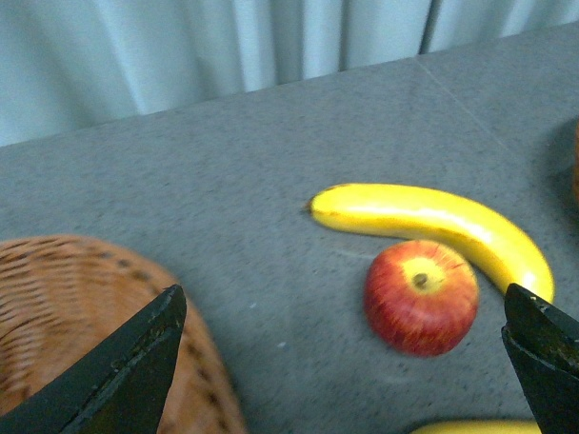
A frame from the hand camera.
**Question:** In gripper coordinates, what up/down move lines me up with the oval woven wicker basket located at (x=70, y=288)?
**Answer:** 9.0cm down.

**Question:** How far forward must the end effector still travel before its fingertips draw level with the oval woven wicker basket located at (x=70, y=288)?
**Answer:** About 10.2cm.

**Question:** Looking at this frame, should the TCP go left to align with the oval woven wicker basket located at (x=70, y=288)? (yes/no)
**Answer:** Yes.

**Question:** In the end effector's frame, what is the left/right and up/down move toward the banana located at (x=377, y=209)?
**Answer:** 4.7cm to the right / 7.5cm down.

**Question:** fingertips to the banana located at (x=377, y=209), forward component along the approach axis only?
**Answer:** About 17.5cm.

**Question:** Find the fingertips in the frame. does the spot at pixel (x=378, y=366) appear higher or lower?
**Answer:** Lower.

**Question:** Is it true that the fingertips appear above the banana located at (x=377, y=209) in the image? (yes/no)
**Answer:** No.

